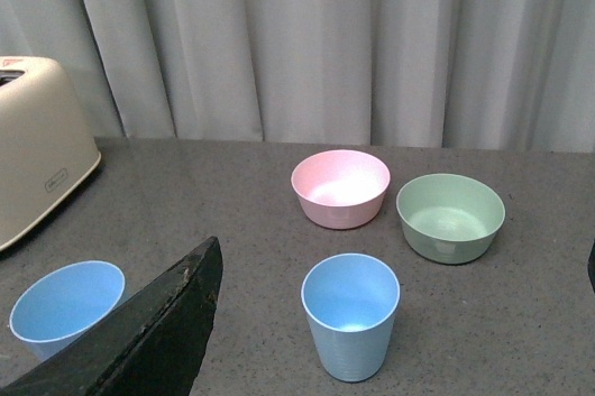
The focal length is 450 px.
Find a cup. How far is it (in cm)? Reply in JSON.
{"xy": [350, 289], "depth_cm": 39.9}
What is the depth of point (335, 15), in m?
0.588
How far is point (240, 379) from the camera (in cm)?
37.1
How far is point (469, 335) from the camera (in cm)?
40.6
